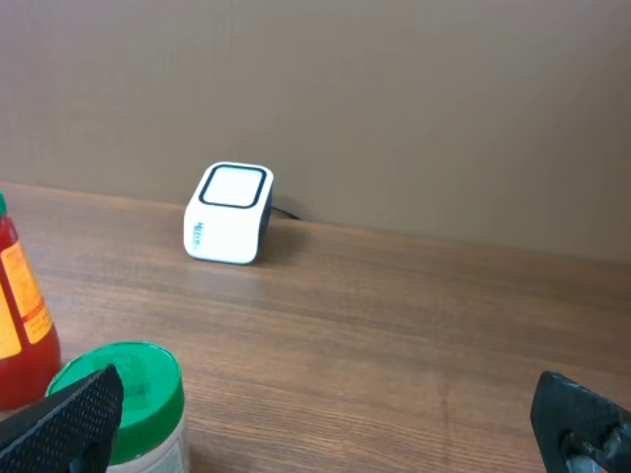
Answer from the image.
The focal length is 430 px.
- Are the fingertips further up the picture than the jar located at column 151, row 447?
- Yes.
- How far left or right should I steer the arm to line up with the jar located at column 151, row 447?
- 8.5 centimetres left.
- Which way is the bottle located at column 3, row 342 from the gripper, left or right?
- Left.
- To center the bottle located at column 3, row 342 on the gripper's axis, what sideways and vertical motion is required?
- 21.0 centimetres left; 10.5 centimetres down.
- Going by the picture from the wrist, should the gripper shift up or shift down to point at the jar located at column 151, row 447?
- Down.
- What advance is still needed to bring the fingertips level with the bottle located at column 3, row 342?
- 14.6 centimetres.
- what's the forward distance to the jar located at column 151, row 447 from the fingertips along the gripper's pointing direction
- 7.0 centimetres.
